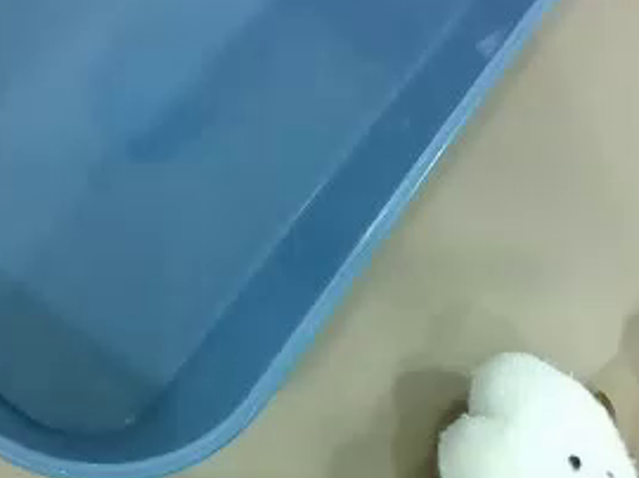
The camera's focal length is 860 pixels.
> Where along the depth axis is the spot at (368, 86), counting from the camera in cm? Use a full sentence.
The range from the camera to the spot at (368, 86) is 28.5 centimetres.
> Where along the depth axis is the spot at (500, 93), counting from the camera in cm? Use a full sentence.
The range from the camera to the spot at (500, 93) is 31.3 centimetres.
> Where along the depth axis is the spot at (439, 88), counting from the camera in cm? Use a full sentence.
The range from the camera to the spot at (439, 88) is 23.8 centimetres.
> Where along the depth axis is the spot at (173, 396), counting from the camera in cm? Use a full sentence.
The range from the camera to the spot at (173, 396) is 22.1 centimetres.
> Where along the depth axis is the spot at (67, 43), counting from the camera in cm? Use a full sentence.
The range from the camera to the spot at (67, 43) is 25.9 centimetres.
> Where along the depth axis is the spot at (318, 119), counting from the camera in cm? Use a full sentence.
The range from the camera to the spot at (318, 119) is 27.7 centimetres.
